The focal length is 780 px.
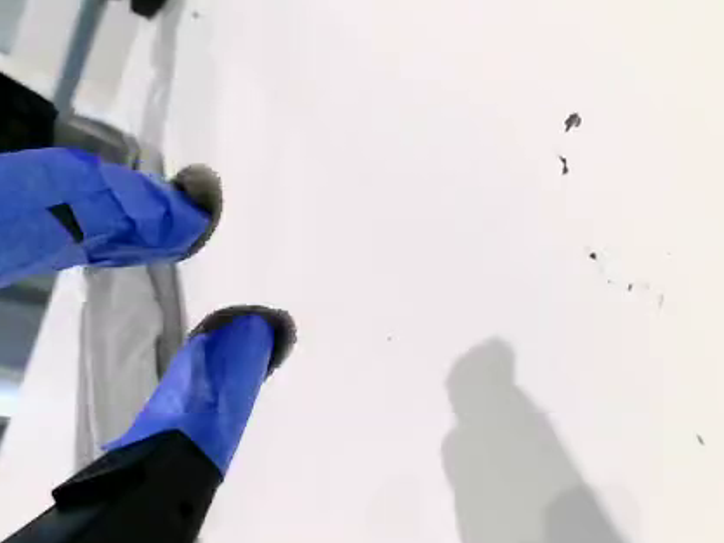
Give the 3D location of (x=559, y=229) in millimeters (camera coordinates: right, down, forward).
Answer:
(36, -8, 145)

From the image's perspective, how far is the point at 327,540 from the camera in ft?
0.629

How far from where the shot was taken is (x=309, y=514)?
20.2 cm

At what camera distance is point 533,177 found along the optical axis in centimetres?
15.5

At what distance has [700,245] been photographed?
119mm

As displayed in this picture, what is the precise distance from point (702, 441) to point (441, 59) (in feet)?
0.377

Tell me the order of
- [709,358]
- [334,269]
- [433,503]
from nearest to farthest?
[709,358] < [433,503] < [334,269]

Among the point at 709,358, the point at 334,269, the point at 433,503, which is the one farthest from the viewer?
the point at 334,269

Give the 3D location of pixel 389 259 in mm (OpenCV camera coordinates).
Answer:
(7, -3, 197)

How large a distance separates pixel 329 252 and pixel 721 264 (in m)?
0.128

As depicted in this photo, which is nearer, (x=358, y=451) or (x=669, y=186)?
(x=669, y=186)

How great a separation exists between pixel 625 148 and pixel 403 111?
0.081 metres

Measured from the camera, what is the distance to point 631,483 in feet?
0.396

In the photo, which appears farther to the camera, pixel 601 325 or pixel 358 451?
pixel 358 451

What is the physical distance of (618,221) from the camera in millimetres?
134

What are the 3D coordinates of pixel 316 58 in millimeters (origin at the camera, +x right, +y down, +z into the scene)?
(-15, -73, 266)

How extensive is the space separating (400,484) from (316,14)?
0.569ft

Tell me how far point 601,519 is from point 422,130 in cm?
10.4

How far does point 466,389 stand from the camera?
159 millimetres

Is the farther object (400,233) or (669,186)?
(400,233)

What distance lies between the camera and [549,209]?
14.9 cm

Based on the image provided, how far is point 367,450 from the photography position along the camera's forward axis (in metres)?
0.184

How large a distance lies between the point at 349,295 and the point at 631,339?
0.096 m
